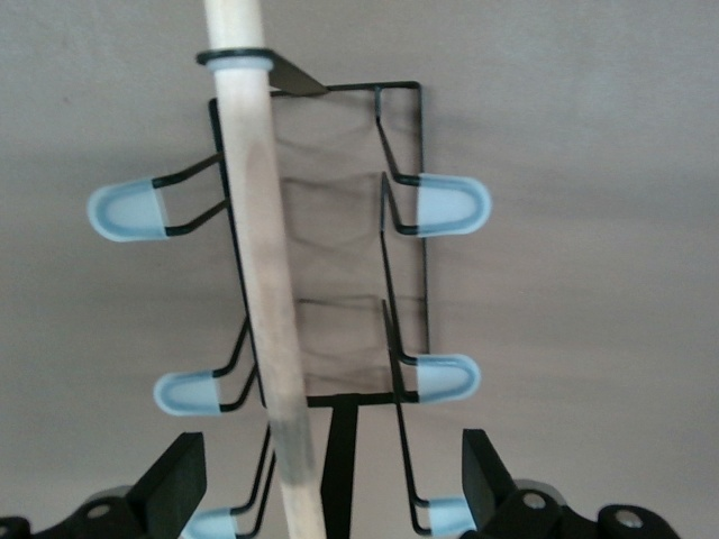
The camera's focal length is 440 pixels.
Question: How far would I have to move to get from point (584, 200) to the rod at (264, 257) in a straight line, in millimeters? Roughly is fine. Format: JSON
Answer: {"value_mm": 252}

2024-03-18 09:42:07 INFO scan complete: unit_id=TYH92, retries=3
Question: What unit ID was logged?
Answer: The unit ID is TYH92

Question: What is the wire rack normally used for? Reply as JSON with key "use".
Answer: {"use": "holding or hanging items"}

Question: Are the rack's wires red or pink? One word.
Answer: Black

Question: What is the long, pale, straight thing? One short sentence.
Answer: It is a pale rod.

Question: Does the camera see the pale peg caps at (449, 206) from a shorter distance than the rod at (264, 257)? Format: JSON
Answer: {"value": false}

